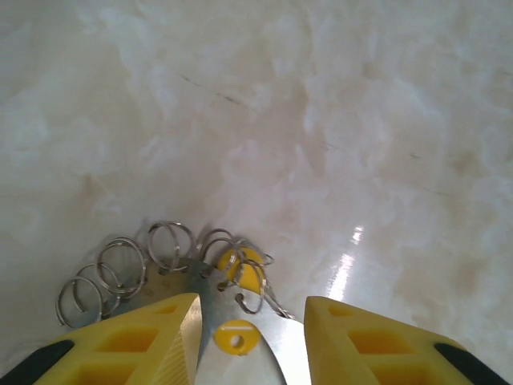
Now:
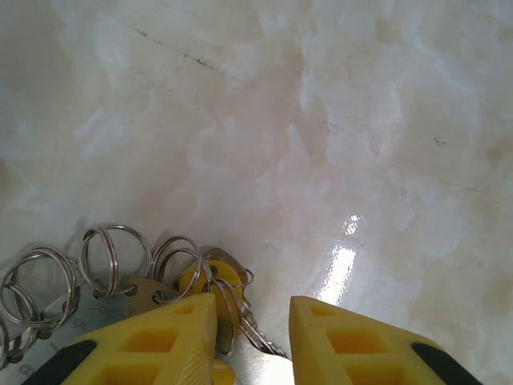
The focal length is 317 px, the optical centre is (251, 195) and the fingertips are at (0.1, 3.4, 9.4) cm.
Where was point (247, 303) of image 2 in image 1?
[267, 280]
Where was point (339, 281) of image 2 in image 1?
[337, 265]
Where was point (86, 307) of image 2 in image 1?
[153, 280]
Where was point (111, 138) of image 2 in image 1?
[165, 157]
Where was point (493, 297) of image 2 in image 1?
[460, 280]
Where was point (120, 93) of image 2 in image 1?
[171, 123]
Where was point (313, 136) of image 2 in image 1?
[315, 153]
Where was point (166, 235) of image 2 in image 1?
[207, 228]
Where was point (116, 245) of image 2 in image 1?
[177, 234]
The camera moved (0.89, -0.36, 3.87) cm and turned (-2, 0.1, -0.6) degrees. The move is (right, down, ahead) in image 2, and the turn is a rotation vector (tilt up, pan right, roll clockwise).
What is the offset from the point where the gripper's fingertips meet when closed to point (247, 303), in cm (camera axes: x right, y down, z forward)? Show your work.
Same point in image 1: (267, 280)
Lens distortion: small
Without the rotation = (267, 280) rotated by (2, -0.1, 0.6) degrees = (265, 268)
Parallax in y = 268 - 303 = -35 px
Pixels from centre = 268 - 195 = 73 px
Depth = (focal length * move down - pixels from centre * move ahead) / parallax = (317 * (-0.36) - 73 * 3.87) / (-35) = (-114.12 - 282.51) / (-35) = -396.63 / (-35) = 11.3 cm
Right of the camera = (x - centre x) * depth / focal length = (247 - 251) * 11.3 / 317 = -0.1 cm
Down from the camera = (y - centre y) * depth / focal length = (303 - 195) * 11.3 / 317 = 3.8 cm
From the fingertips = (right, down, depth) - fingertips = (-0.1, 3.8, 11.3) - (0.1, 3.4, 9.4) = (-0.2, 0.4, 1.9) cm
Between the fingers? no
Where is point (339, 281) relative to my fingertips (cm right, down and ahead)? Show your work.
Same point in image 1: (337, 265)
Lens distortion: small
Without the rotation = (337, 265) rotated by (2, -0.1, 0.6) degrees = (335, 254)
Parallax in y = 254 - 281 = -27 px
Pixels from centre = 254 - 195 = 59 px
Depth = (focal length * move down - pixels from centre * move ahead) / parallax = (317 * (-0.36) - 59 * 3.87) / (-27) = (-114.12 - 228.33) / (-27) = -342.45 / (-27) = 12.7 cm
Right of the camera = (x - centre x) * depth / focal length = (339 - 251) * 12.7 / 317 = 3.5 cm
Down from the camera = (y - centre y) * depth / focal length = (281 - 195) * 12.7 / 317 = 3.4 cm
From the fingertips = (right, down, depth) - fingertips = (3.5, 3.4, 12.7) - (0.1, 3.4, 9.4) = (3.4, 0.0, 3.3) cm
Between the fingers? no
